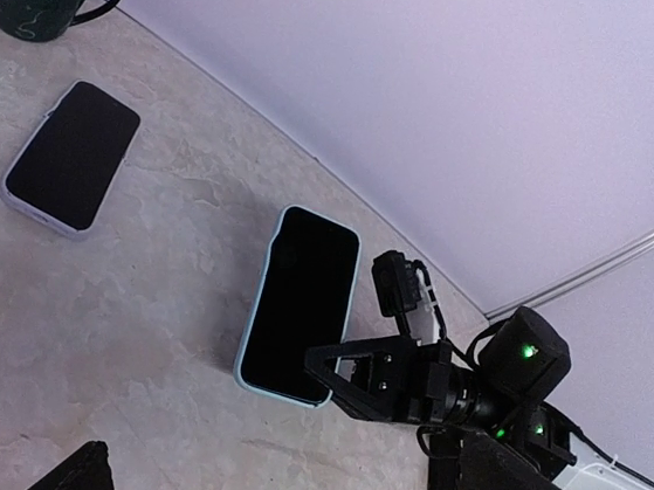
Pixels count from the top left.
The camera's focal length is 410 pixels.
(1) Which way must you shift to be aligned with the phone case at pixel 245,384: left or right?
Solution: Left.
(2) Estimate depth: the phone case at pixel 245,384. Report lengths in cm.
Solution: Around 28.2 centimeters.
